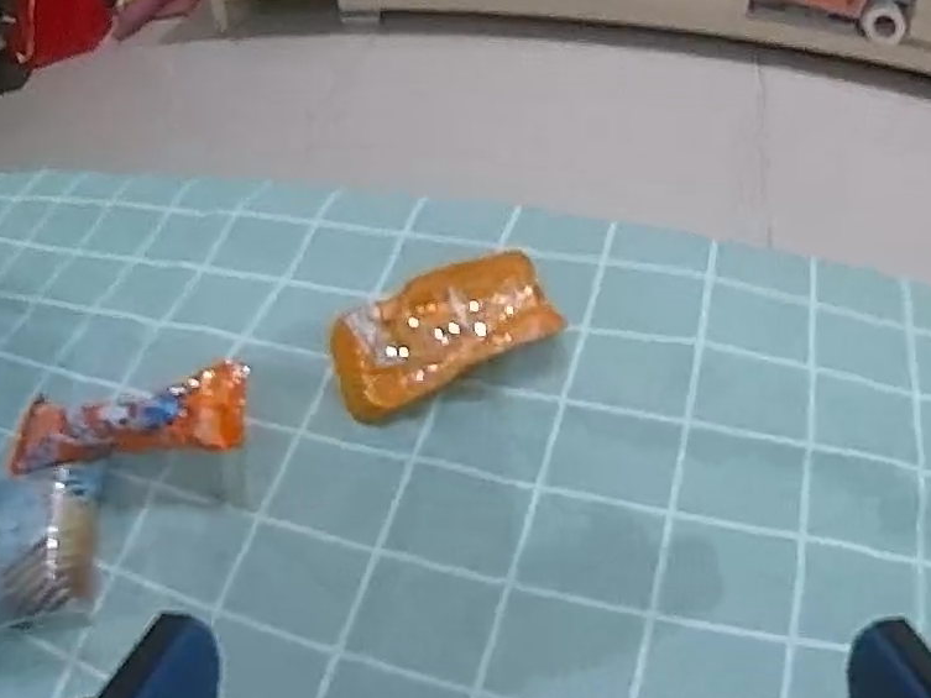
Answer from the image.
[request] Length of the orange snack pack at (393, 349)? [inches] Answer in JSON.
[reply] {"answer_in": 3.7}
